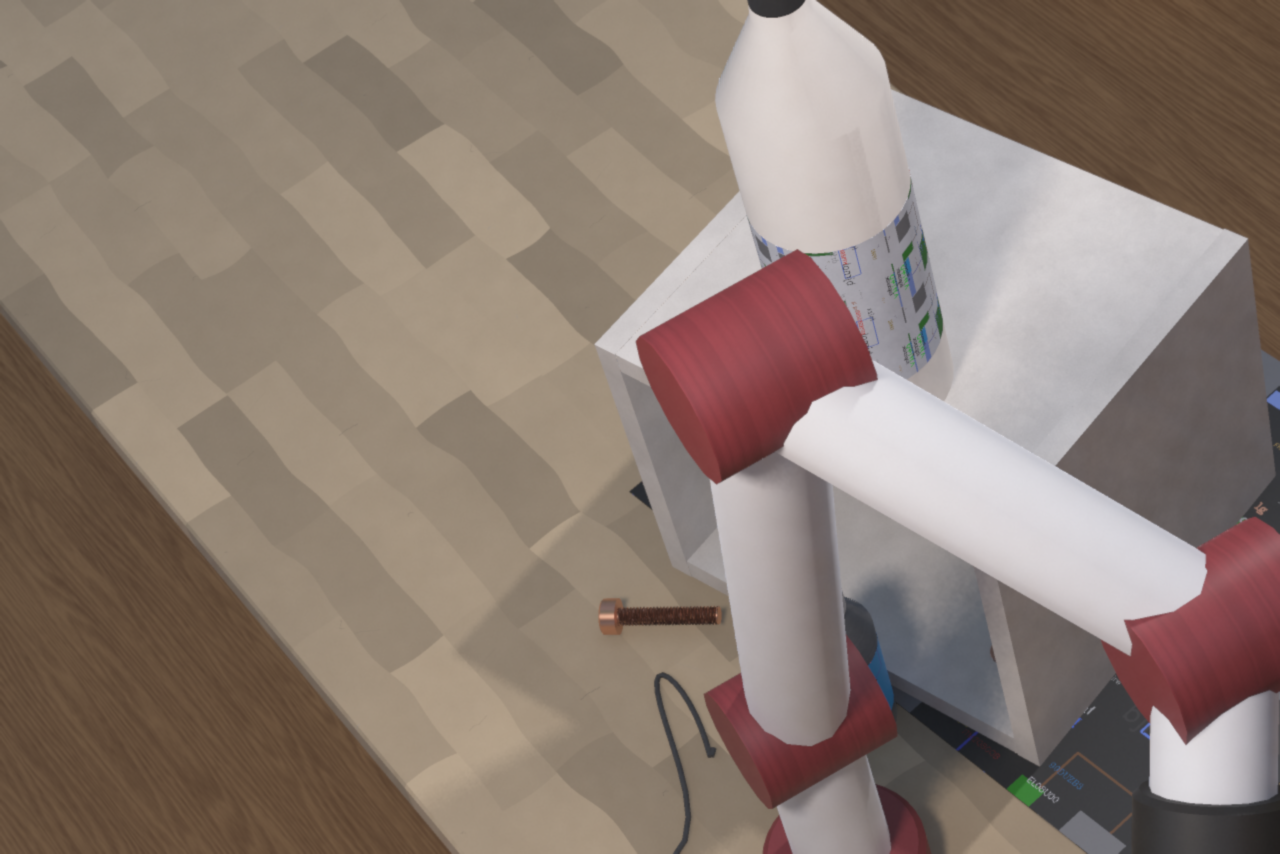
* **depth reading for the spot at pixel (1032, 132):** 3.13 m
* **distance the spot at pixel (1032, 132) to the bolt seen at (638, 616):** 1.21 m
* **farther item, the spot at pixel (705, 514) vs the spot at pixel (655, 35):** the spot at pixel (655, 35)
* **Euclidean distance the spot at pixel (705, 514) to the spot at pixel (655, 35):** 0.48 m
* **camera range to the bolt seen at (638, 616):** 2.04 m
